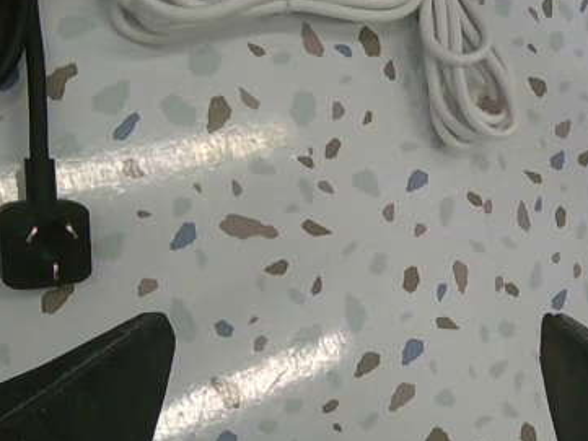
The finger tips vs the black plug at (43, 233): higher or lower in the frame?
lower
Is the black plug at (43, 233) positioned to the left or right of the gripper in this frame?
left
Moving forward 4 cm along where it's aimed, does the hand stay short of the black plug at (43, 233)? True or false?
true
